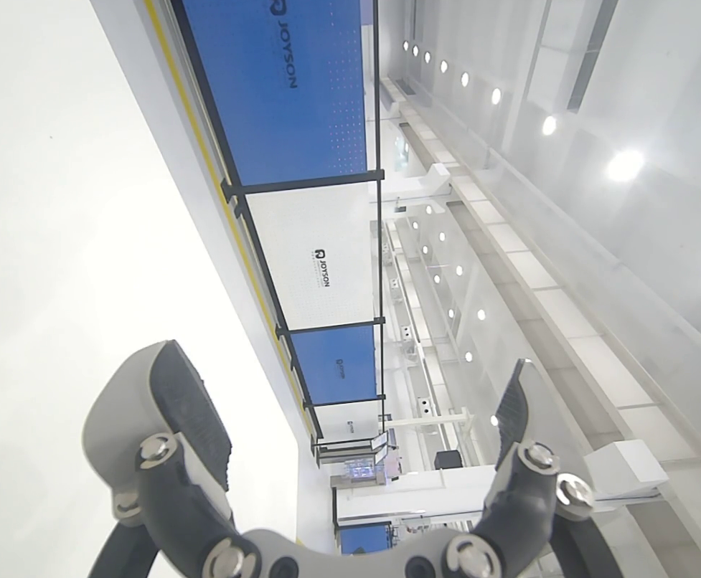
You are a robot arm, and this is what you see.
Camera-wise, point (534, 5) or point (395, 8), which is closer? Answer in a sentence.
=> That would be point (534, 5).
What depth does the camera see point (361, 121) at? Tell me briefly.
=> About 2.16 meters from the camera.
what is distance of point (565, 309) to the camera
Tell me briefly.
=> Depth: 4.29 meters.
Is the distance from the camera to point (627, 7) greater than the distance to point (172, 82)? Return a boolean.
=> True
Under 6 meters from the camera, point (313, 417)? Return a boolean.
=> True
